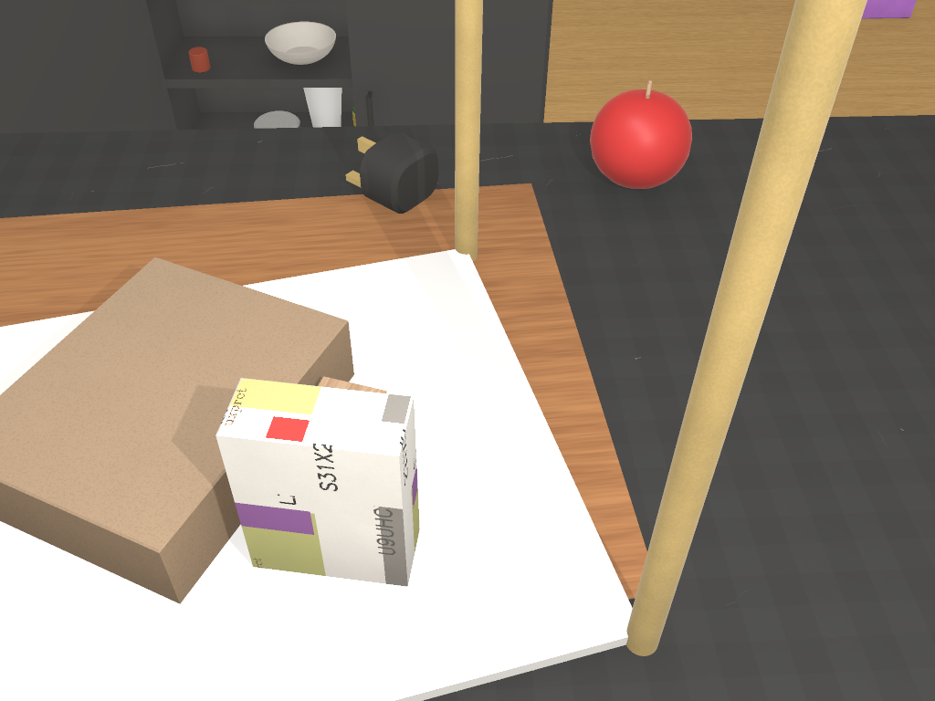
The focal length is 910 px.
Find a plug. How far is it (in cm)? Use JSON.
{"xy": [396, 172], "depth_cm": 51.6}
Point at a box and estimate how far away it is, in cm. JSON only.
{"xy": [151, 421], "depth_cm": 36.8}
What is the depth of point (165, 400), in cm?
37.6
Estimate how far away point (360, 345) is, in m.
0.453
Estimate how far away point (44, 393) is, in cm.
37.8
